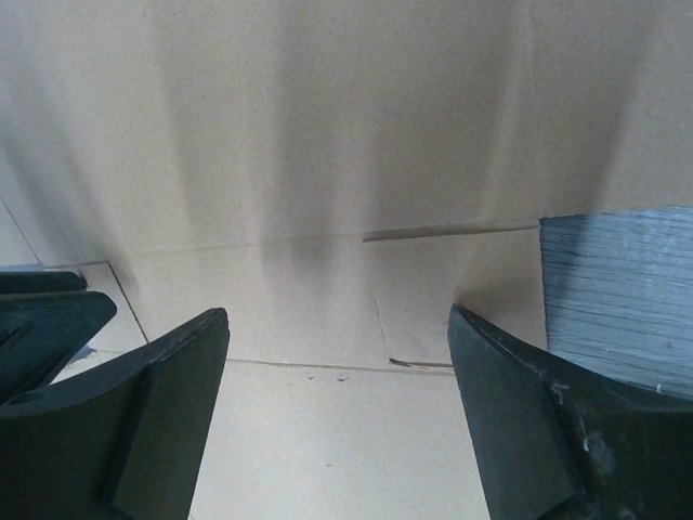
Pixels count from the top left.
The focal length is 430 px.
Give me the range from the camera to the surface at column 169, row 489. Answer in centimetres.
about 10.0 centimetres
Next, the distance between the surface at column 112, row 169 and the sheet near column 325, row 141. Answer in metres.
about 0.102 metres
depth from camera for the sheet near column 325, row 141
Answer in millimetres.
about 137 millimetres
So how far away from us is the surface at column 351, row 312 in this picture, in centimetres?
about 16.6 centimetres
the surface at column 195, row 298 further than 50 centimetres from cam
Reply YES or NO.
NO
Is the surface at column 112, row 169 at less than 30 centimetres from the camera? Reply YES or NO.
YES
